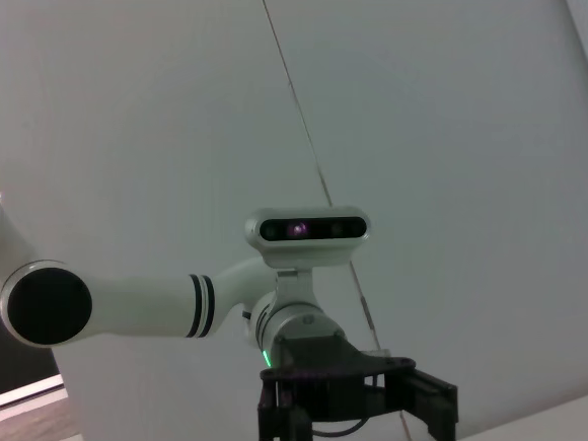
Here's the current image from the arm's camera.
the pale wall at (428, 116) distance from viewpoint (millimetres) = 771
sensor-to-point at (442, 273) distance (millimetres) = 771
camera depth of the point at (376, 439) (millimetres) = 812
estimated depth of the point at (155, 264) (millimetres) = 758
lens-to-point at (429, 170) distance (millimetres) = 772
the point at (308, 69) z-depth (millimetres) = 760
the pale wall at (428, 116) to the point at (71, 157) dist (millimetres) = 445
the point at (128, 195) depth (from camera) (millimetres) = 761
